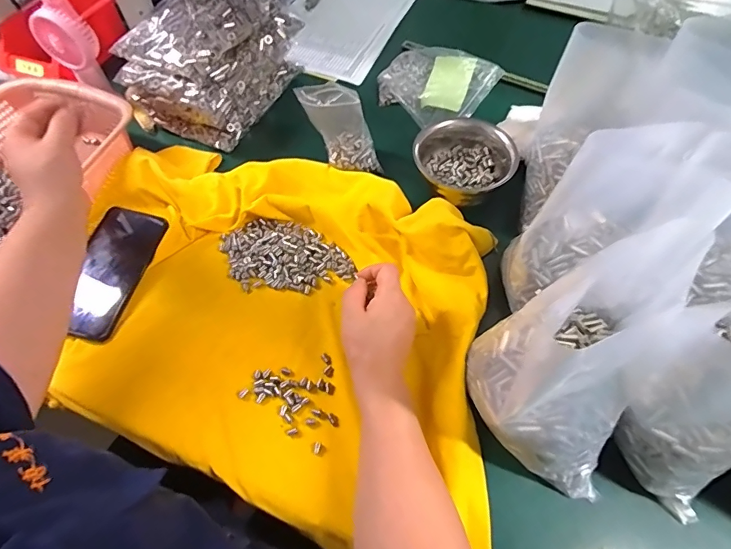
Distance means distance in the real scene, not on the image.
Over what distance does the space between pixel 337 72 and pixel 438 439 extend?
59.4 cm

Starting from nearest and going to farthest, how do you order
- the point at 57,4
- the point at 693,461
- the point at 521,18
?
1. the point at 693,461
2. the point at 57,4
3. the point at 521,18

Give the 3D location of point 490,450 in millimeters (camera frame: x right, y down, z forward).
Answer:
(117, 164, 412)

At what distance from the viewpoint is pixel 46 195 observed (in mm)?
392

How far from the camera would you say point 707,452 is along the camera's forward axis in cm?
33.1

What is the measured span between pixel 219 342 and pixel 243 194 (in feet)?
0.62

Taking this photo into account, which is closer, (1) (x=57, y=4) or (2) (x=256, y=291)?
(2) (x=256, y=291)

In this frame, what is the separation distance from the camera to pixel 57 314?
0.41 metres

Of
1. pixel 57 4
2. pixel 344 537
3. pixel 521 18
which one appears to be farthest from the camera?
pixel 521 18

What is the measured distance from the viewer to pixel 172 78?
0.56m

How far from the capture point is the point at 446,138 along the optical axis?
0.60 metres

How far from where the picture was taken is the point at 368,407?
1.247 ft

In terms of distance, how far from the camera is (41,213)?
1.263ft

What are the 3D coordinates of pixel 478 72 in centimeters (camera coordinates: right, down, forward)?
(17.0, -30.1, 66.0)

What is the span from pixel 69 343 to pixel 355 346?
1.015 ft

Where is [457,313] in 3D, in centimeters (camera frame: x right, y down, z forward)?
(9.5, 4.0, 45.7)

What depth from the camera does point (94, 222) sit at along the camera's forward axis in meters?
0.54

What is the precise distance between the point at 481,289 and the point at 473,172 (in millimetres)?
173

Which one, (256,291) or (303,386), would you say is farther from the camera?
(256,291)

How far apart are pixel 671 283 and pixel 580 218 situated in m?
0.11

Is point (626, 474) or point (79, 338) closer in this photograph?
point (626, 474)

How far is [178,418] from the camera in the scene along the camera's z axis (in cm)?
43.6

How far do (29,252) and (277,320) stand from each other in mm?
232
